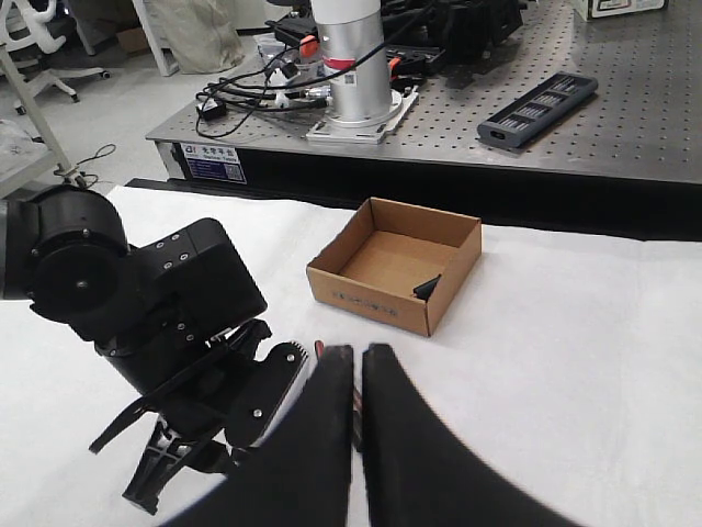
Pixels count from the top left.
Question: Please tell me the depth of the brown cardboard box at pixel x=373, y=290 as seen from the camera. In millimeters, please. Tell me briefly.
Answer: Measured from the camera, the brown cardboard box at pixel x=373, y=290 is 545 millimeters away.

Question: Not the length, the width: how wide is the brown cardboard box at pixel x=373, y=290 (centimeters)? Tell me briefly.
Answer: For the brown cardboard box at pixel x=373, y=290, the width is 15.8 centimeters.

